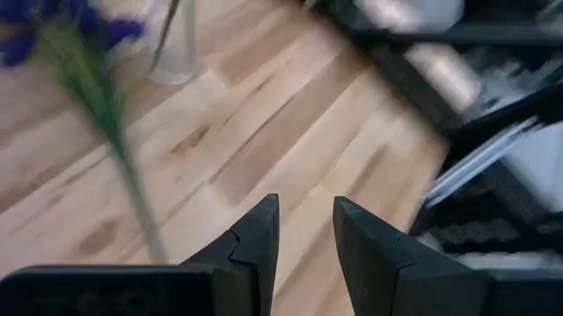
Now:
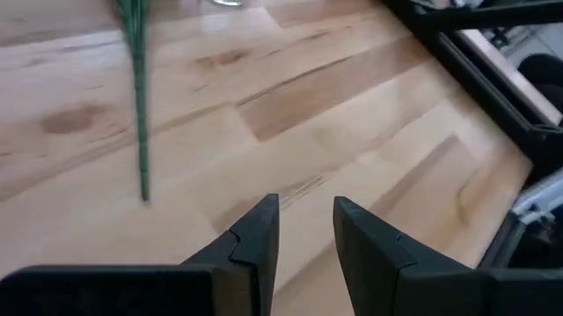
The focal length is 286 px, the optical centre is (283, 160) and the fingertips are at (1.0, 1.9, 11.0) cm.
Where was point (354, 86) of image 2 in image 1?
[301, 125]
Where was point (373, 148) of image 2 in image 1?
[320, 180]
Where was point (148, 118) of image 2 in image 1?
[150, 217]
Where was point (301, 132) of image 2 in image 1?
[264, 186]
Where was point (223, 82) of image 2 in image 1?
[196, 164]
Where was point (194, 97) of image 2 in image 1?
[177, 188]
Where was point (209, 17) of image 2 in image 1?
[170, 100]
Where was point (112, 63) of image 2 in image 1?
[109, 178]
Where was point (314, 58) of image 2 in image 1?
[264, 109]
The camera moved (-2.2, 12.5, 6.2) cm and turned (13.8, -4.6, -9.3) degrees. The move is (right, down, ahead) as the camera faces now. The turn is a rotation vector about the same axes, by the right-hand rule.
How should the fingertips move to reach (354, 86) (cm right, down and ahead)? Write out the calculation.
Match in image 1: (301, 125)
Lens distortion: small
With the camera's turn undone = (301, 125) rotated by (-13.8, 4.6, 9.3) degrees = (324, 199)
Parallax in y = 199 − 86 = 113 px
Pixels from centre = 199 − 160 = 39 px
Depth = (focal length × move down − pixels from centre × move ahead) / parallax = (286 × 12.5 − 39 × 6.2) / 113 = (3575 − 241.8) / 113 = 3333.2 / 113 = 29.5 cm
Right of the camera = (x − centre x) × depth / focal length = (354 − 283) × 29.5 / 286 = 7.3 cm
Down from the camera = (y − centre y) × depth / focal length = (86 − 160) × 29.5 / 286 = -7.6 cm
Offset = (right, down, depth) − fingertips = (7.3, -7.6, 29.5) − (1.0, 1.9, 11.0) = (6.3, -9.5, 18.5) cm
Between the fingers? no
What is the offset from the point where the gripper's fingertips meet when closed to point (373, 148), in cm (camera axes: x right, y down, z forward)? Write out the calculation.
Match in image 1: (320, 180)
Lens distortion: small
With the camera's turn undone = (320, 180) rotated by (-13.8, 4.6, 9.3) degrees = (336, 261)
Parallax in y = 261 − 148 = 113 px
Pixels from centre = 261 − 160 = 101 px
Depth = (focal length × move down − pixels from centre × move ahead) / parallax = (286 × 12.5 − 101 × 6.2) / 113 = (3575 − 626.2) / 113 = 2948.8 / 113 = 26.1 cm
Right of the camera = (x − centre x) × depth / focal length = (373 − 283) × 26.1 / 286 = 8.2 cm
Down from the camera = (y − centre y) × depth / focal length = (148 − 160) × 26.1 / 286 = -1.1 cm
Offset = (right, down, depth) − fingertips = (8.2, -1.1, 26.1) − (1.0, 1.9, 11.0) = (7.2, -3.0, 15.1) cm
Between the fingers? no
